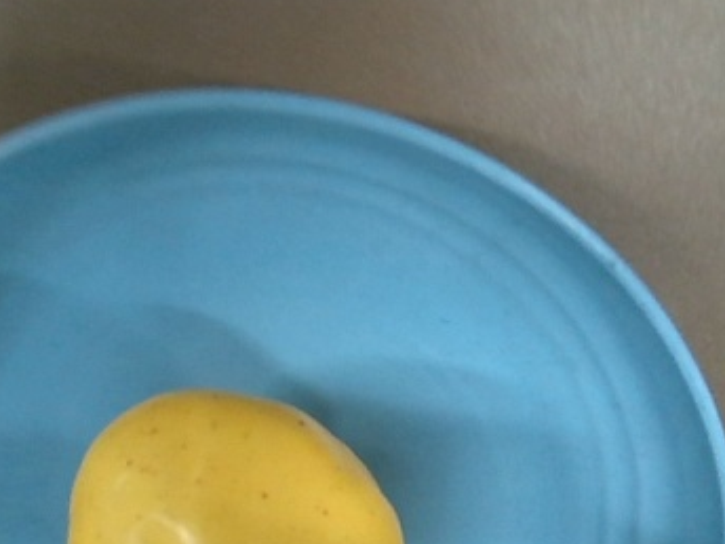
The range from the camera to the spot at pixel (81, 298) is 0.171 meters.
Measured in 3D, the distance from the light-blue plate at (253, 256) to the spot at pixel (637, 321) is 0.076 meters.
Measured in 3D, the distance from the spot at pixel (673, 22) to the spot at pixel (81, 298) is 0.129 meters.
